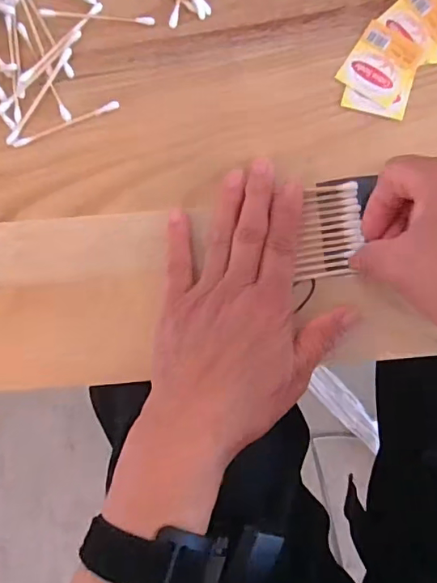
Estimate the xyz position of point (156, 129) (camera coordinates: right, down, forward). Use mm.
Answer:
(-38, -103, 335)

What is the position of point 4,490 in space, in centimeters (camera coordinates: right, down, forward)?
(-35.0, 32.8, 87.9)

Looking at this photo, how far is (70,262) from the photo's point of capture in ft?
1.10

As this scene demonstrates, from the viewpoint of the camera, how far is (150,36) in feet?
1.10

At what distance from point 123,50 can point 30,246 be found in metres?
0.14

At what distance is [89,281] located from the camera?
0.33 metres

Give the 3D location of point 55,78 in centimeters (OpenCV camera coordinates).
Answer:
(-10.2, -13.5, 33.9)

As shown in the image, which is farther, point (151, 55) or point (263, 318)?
point (151, 55)

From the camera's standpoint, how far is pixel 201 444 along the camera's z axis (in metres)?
0.25

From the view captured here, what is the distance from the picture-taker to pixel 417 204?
0.815 ft

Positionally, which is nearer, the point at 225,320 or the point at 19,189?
the point at 225,320

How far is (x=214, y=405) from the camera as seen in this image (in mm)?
259

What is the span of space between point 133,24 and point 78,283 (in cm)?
16.7

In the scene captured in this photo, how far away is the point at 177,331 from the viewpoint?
0.29 metres

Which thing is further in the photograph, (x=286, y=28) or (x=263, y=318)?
(x=286, y=28)

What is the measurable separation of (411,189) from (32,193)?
23.2cm

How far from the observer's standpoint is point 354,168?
31.4 cm

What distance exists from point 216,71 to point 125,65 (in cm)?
5.8

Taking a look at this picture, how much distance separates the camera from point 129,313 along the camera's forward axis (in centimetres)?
32.1

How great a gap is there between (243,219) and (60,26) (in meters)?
0.17

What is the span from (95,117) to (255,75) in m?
0.10
